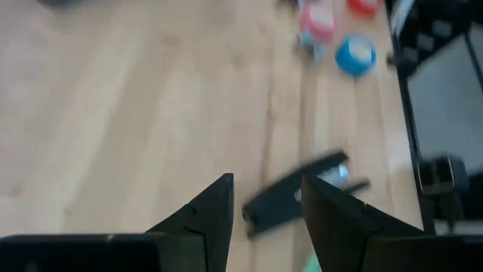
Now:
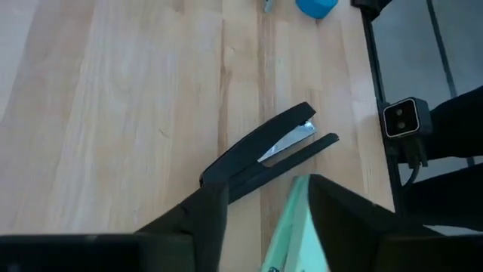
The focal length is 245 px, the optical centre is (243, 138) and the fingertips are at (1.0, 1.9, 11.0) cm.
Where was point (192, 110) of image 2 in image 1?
[241, 148]
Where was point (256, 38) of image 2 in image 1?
[299, 90]
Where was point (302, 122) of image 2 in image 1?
[337, 167]
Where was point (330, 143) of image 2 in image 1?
[363, 188]
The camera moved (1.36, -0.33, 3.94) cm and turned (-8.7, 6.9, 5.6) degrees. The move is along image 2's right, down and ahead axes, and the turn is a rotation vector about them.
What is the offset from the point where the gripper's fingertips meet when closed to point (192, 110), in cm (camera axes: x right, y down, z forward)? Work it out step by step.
In image 1: (241, 148)
Lens distortion: small
With the camera's turn undone = (241, 148) rotated by (8.7, -6.9, -5.6) degrees = (210, 112)
Shift in x = 210 - 192 = 18 px
Pixels from centre = 210 - 243 = -33 px
Depth = (focal length * move right - pixels from centre * move ahead) / shift = (245 * 1.36 - (-33) * 3.94) / 18 = (333.2 - (-130.02)) / 18 = 463.22 / 18 = 25.7 cm
Right of the camera = (x - centre x) * depth / focal length = (192 - 243) * 25.7 / 245 = -5.3 cm
Down from the camera = (y - centre y) * depth / focal length = (110 - 138) * 25.7 / 245 = -2.9 cm
From the fingertips = (right, down, depth) - fingertips = (-5.3, -2.9, 25.7) - (1.0, 1.9, 11.0) = (-6.3, -4.8, 14.7) cm
Between the fingers? no
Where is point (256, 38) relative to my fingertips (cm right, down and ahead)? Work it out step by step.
In image 1: (299, 90)
Lens distortion: small
With the camera's turn undone = (299, 90) rotated by (8.7, -6.9, -5.6) degrees = (264, 47)
Shift in y = 47 - 38 = 9 px, too small to triangulate
Estimated depth ~ 31.4 cm
Right of the camera = (x - centre x) * depth / focal length = (256 - 243) * 31.4 / 245 = 1.7 cm
Down from the camera = (y - centre y) * depth / focal length = (38 - 138) * 31.4 / 245 = -12.8 cm
From the fingertips = (right, down, depth) - fingertips = (1.7, -12.8, 31.4) - (1.0, 1.9, 11.0) = (0.7, -14.7, 20.4) cm
Between the fingers? no
